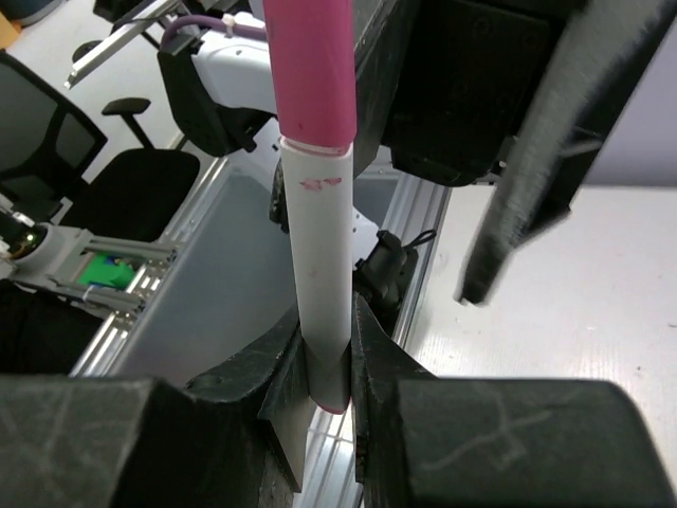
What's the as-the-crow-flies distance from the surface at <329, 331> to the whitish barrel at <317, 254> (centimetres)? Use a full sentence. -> A string stretched from the surface at <329, 331> to the whitish barrel at <317, 254> would measure 2.5 cm.
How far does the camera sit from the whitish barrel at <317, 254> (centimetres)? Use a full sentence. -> Judging by eye, the whitish barrel at <317, 254> is 8.7 cm from the camera.
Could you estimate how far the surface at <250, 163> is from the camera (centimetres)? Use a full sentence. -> The distance from the camera to the surface at <250, 163> is 42.4 cm.
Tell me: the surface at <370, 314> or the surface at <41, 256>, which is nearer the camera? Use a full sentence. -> Of the surface at <370, 314> and the surface at <41, 256>, the shallower in depth is the surface at <370, 314>.
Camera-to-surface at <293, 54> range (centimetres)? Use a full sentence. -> Seen from the camera, the surface at <293, 54> lies at a depth of 6.2 cm.
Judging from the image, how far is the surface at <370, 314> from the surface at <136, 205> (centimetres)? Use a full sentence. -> Measured in 3D, the distance from the surface at <370, 314> to the surface at <136, 205> is 156.5 cm.
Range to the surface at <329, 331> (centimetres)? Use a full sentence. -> The range from the camera to the surface at <329, 331> is 10.2 cm.
